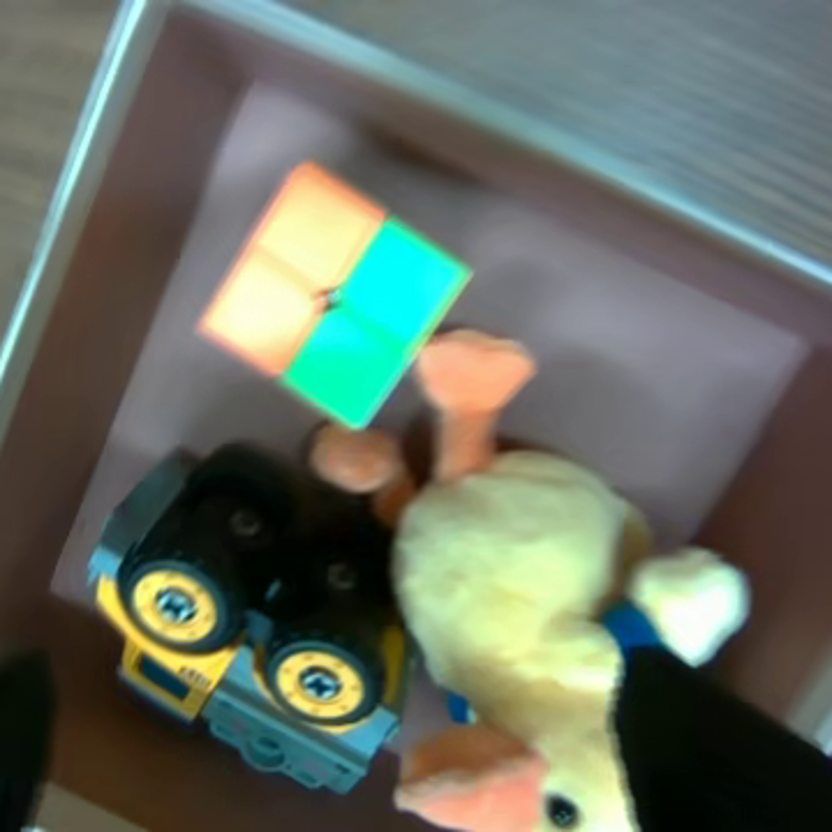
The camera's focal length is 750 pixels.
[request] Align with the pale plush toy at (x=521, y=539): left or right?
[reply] Right.
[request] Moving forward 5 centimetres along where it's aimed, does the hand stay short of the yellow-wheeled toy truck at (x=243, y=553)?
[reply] Yes.
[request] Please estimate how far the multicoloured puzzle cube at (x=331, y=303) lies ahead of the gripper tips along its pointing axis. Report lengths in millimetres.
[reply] ~111 millimetres.
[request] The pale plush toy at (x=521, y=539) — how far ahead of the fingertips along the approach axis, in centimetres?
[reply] ~8.7 centimetres.
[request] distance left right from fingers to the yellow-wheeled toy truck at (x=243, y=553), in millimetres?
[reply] 21 millimetres to the left.
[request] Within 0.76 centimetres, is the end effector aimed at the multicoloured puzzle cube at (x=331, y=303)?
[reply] No.
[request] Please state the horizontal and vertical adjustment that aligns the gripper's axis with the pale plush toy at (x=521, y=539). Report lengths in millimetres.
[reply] 50 millimetres to the right / 36 millimetres down.
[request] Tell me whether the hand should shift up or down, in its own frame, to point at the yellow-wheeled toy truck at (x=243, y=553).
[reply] Down.
